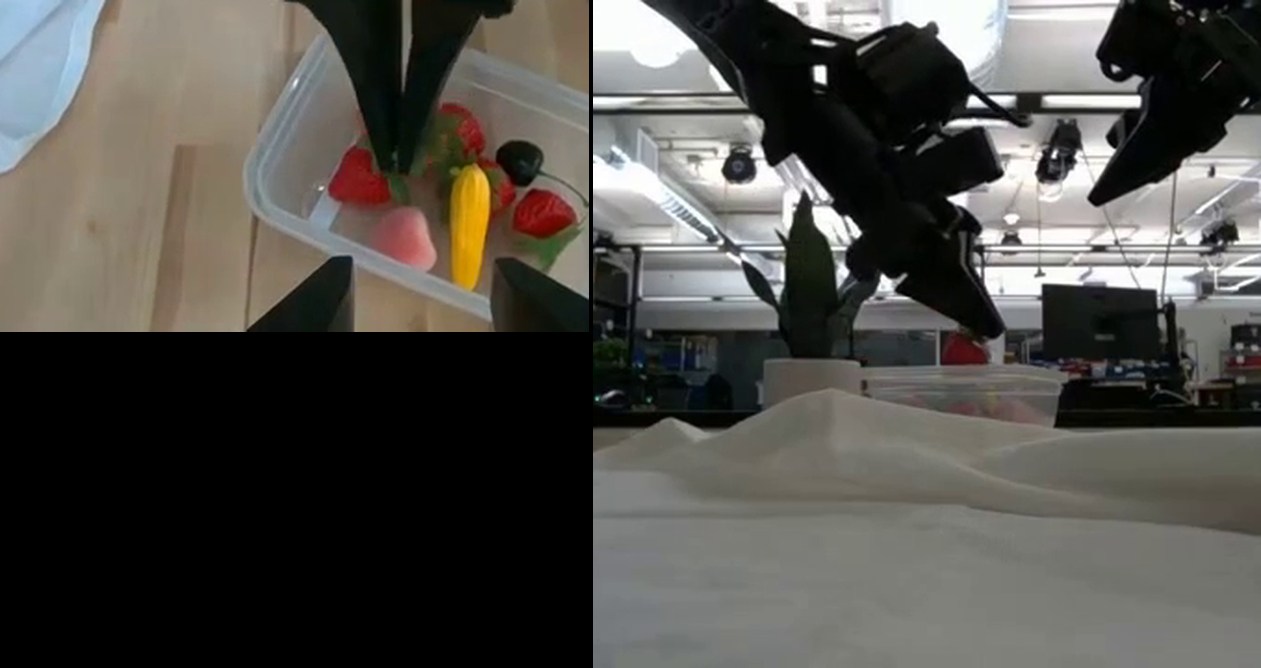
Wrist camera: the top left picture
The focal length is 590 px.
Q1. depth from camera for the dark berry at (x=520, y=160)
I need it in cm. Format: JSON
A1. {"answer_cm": 30.5}

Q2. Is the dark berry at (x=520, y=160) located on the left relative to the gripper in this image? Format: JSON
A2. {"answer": false}

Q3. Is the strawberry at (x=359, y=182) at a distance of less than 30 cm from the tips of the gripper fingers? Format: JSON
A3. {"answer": true}

